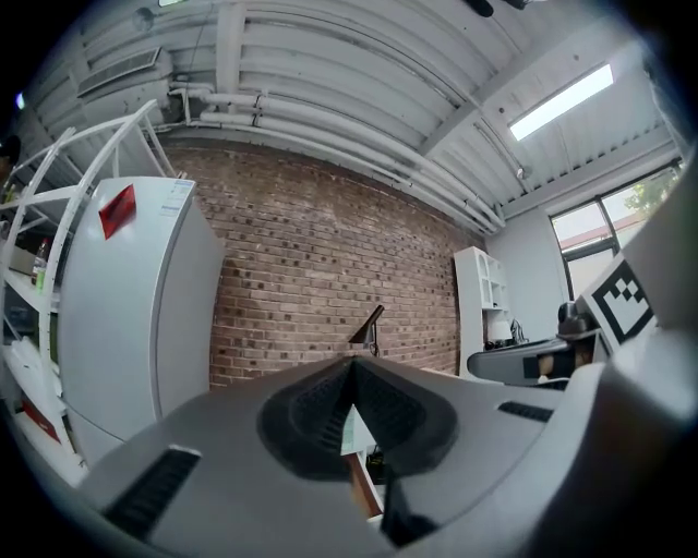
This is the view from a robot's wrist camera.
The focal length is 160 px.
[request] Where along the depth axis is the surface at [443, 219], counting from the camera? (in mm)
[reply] Approx. 1881 mm
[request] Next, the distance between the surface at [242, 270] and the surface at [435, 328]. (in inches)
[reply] Approx. 64.4 in
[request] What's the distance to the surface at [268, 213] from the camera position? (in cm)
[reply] Approx. 100.5 cm
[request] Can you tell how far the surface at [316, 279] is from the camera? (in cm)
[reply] Approx. 105.9 cm
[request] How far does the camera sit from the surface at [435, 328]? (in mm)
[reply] Approx. 1429 mm
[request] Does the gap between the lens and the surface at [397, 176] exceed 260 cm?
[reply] No
